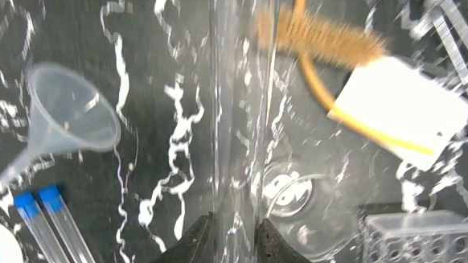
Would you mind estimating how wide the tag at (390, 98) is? Somewhere near 5.2 cm.
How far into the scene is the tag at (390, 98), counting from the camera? Approximately 26.6 cm.
